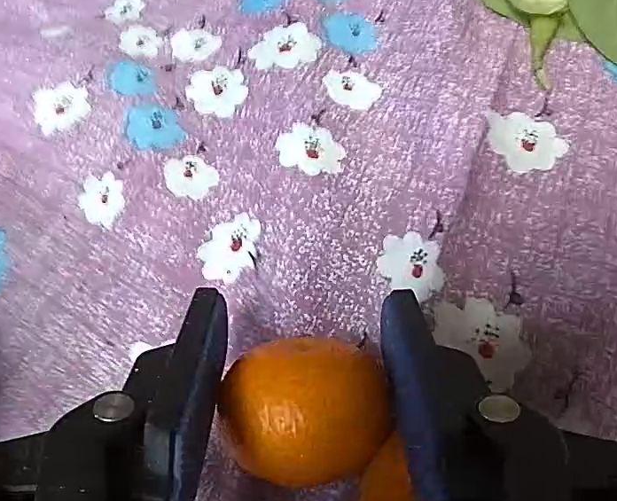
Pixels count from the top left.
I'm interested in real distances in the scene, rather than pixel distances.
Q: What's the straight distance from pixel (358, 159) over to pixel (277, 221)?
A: Pixel (358, 159) and pixel (277, 221) sit about 3.0 cm from each other.
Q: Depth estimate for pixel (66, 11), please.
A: The camera sees pixel (66, 11) at a depth of 22.0 cm.
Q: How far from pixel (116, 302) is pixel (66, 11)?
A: The 3D distance between pixel (66, 11) and pixel (116, 302) comes to 15.6 cm.
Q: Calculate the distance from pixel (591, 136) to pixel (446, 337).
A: From pixel (591, 136) to pixel (446, 337) it is 8.0 cm.
